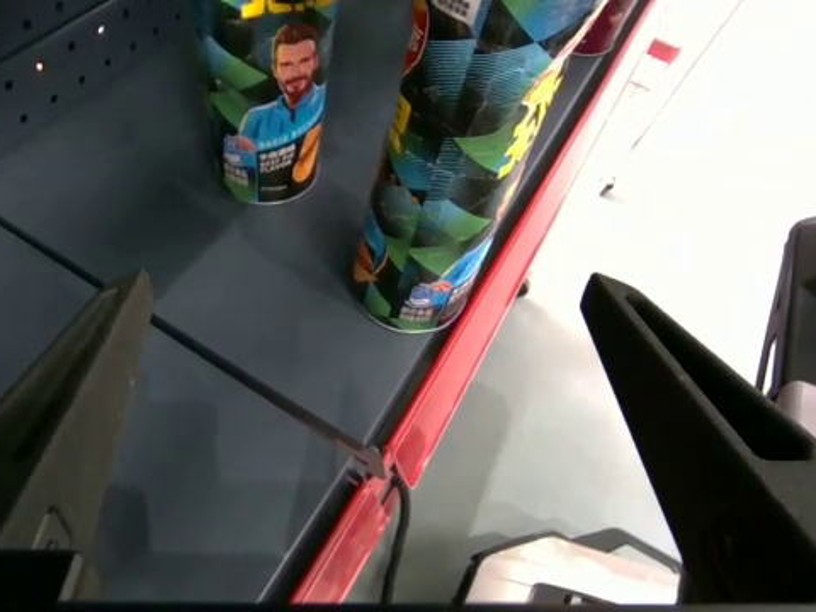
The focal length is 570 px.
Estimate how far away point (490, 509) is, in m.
1.181
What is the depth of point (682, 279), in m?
1.550
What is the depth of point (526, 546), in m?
0.953
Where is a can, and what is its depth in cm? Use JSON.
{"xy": [267, 36], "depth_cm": 26.5}
